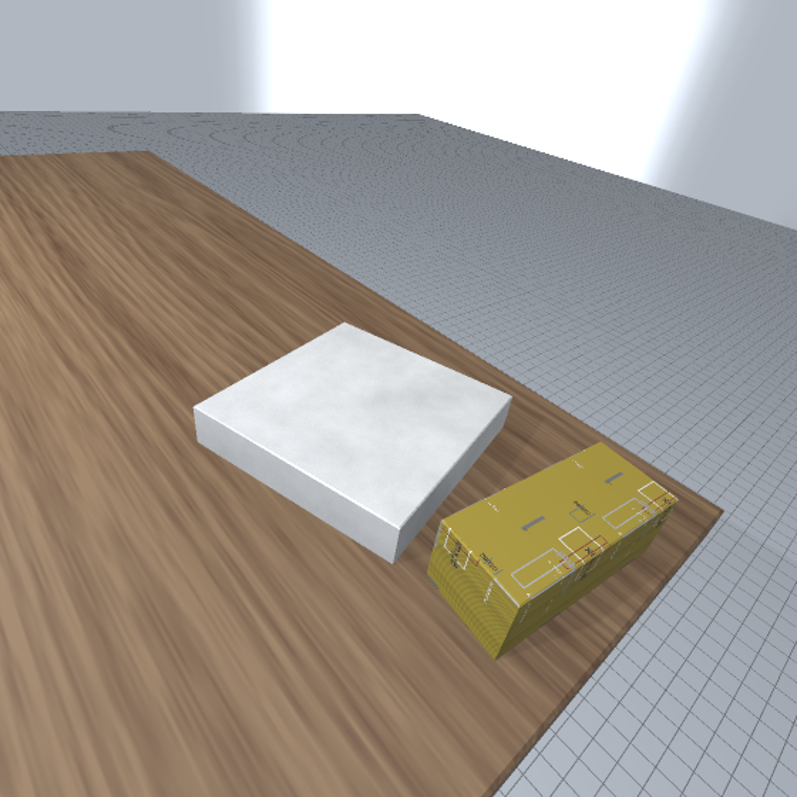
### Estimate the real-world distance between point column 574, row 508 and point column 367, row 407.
134 mm

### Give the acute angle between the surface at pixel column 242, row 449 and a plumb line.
0 deg

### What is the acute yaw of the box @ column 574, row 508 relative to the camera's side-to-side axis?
35 deg

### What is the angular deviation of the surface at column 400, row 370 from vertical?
90 deg

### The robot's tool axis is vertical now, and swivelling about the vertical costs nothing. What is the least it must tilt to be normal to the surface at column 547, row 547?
0 deg

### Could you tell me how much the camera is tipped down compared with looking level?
36 deg

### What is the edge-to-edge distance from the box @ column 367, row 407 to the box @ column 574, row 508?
17 mm

